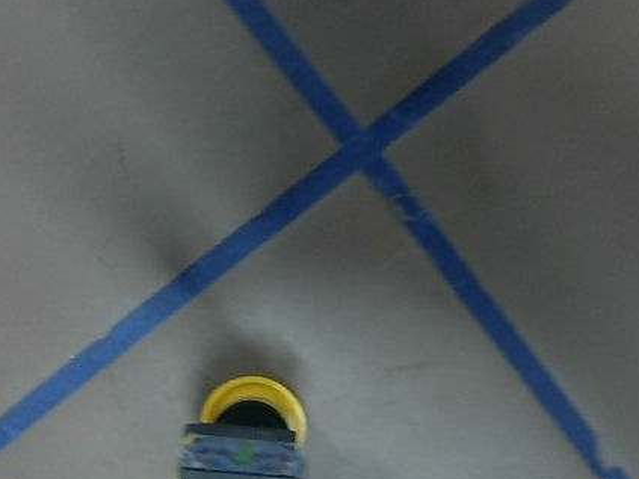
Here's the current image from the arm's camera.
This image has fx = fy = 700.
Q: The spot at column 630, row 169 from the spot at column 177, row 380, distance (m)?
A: 0.176 m
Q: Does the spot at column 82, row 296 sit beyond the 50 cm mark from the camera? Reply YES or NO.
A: NO
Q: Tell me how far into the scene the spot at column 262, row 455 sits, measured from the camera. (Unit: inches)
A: 8.0 in
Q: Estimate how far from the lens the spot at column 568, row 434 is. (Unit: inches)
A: 9.9 in
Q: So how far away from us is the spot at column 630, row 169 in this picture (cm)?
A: 24.3 cm
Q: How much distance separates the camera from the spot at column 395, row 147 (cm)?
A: 24.2 cm
